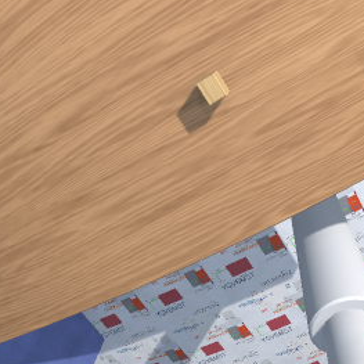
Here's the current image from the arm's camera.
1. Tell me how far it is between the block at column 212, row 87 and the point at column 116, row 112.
10.4 cm
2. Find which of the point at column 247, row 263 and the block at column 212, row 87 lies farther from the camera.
the point at column 247, row 263
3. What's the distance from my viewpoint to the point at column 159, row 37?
37.8 cm
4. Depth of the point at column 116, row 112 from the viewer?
41.1 cm
